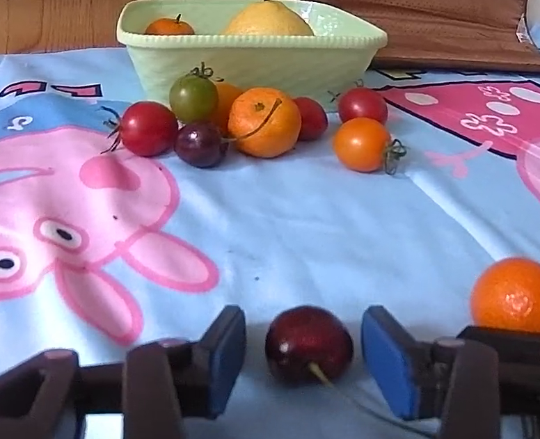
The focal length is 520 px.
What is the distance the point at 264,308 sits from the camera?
177mm

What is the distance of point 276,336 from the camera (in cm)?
14.7

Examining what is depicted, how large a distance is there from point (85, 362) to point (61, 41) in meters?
0.413

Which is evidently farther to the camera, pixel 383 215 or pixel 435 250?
pixel 383 215

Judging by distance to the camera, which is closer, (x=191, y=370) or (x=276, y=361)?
(x=191, y=370)

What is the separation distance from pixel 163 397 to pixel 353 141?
0.195m

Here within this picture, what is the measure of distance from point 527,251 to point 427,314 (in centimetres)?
7.1

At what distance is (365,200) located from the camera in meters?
0.242

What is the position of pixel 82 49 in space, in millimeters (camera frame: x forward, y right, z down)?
(436, -174, -154)

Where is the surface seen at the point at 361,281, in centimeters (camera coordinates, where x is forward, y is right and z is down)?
(19.1, 3.4, 2.3)

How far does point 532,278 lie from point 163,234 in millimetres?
139

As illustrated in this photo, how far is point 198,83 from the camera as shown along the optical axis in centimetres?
25.4

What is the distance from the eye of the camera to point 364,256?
0.672ft

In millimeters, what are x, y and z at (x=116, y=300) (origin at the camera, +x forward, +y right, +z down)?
(174, -54, 28)

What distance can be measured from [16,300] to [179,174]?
107 mm

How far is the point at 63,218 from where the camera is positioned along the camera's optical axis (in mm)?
211

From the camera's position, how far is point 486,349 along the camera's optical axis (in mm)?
98

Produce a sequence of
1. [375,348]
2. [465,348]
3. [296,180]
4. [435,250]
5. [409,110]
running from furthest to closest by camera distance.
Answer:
[409,110] → [296,180] → [435,250] → [375,348] → [465,348]

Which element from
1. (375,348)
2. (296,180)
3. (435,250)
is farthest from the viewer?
(296,180)

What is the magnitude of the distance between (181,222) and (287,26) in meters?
0.164

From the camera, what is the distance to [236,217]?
22.2 centimetres

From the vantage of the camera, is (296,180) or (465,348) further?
(296,180)

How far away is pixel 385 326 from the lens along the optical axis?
13.0 cm
